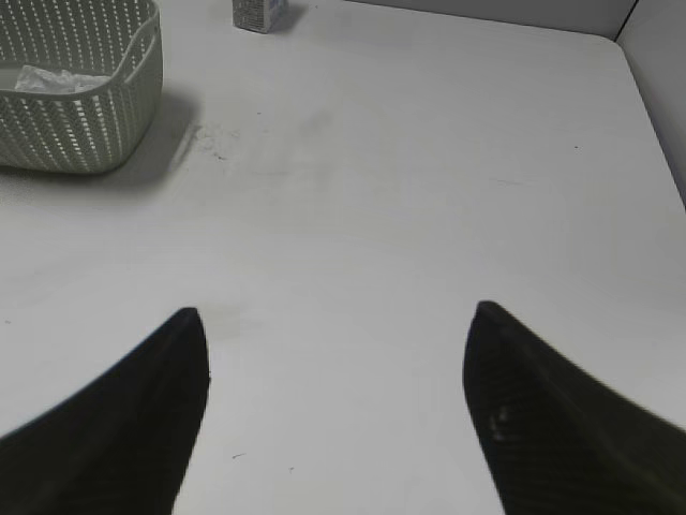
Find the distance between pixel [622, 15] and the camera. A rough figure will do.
Estimated at 0.59 m.
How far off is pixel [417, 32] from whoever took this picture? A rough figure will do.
Approximately 0.59 m.
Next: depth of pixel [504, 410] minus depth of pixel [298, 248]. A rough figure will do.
Close to -0.30 m.
